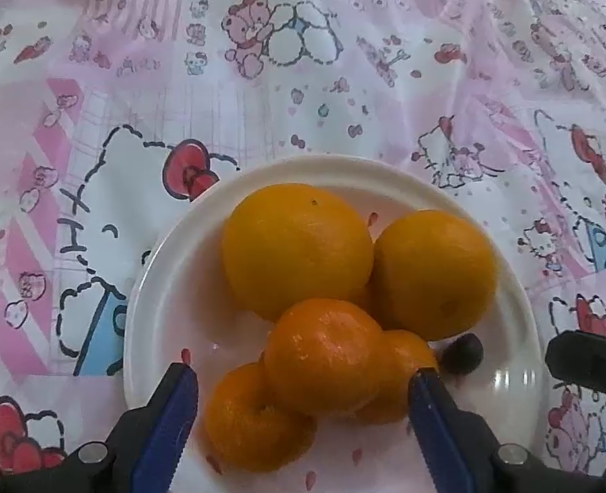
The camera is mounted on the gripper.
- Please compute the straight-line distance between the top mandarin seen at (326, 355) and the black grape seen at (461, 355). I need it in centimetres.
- Around 9.4 centimetres.
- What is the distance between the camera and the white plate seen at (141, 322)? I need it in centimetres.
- Around 15.5 centimetres.
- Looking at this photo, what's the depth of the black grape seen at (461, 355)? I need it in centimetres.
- Around 18.4 centimetres.
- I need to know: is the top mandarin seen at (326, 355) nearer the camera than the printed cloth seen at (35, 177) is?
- Yep.
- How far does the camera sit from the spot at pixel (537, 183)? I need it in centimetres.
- Around 25.0 centimetres.
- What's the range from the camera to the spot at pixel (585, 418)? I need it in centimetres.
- Around 18.4 centimetres.
